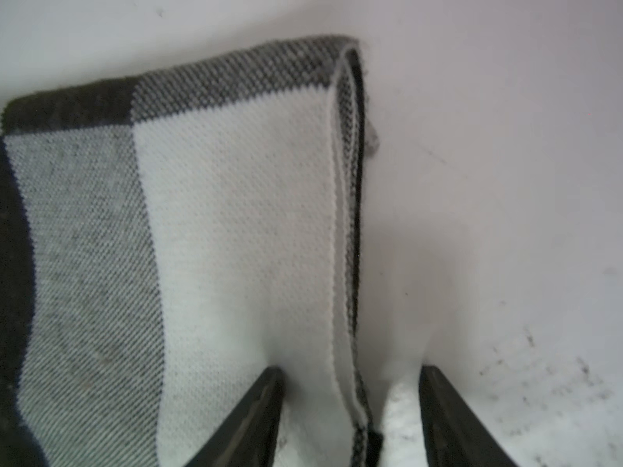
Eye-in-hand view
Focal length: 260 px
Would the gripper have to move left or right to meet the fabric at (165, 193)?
left
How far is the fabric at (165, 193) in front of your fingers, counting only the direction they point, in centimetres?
2.1 centimetres
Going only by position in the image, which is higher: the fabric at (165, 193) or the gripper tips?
the fabric at (165, 193)
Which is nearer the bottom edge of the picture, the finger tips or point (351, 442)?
point (351, 442)
